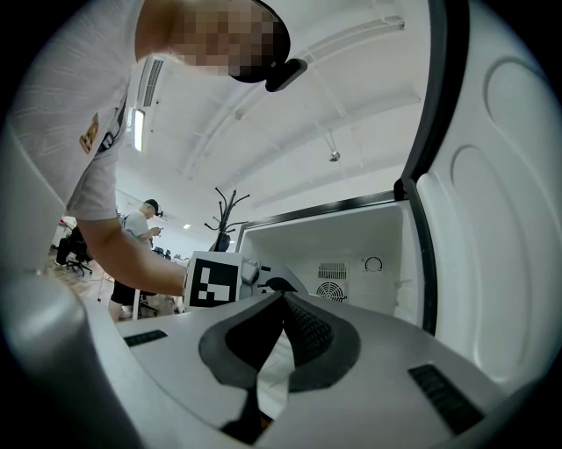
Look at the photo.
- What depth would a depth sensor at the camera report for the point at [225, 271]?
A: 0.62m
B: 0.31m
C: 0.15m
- C
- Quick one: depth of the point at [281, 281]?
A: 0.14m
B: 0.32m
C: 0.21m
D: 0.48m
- C
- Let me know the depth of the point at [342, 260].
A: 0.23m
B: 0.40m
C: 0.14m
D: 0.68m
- B
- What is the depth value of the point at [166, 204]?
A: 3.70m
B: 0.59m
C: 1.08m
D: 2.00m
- A
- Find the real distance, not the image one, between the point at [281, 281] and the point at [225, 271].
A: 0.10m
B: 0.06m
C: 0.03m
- A
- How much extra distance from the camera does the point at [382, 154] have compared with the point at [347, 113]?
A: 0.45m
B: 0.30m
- A
